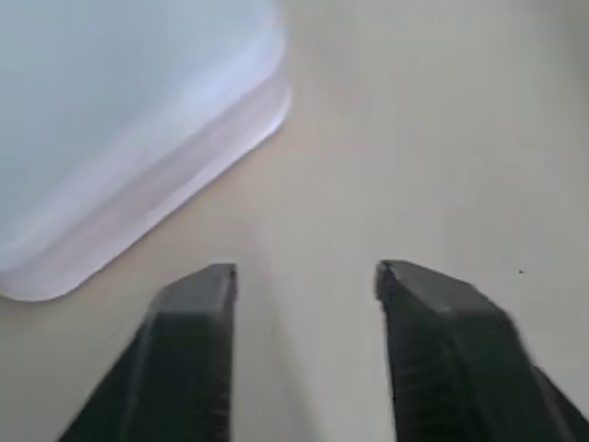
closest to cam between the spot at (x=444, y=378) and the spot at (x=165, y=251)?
the spot at (x=444, y=378)
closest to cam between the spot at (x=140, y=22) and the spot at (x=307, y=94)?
the spot at (x=140, y=22)
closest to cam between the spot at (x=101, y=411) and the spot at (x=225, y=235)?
the spot at (x=101, y=411)
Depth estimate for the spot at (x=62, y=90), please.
around 13.3 centimeters
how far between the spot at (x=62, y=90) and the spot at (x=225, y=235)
around 4.1 centimeters
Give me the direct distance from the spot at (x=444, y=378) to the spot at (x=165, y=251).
around 8.6 centimeters
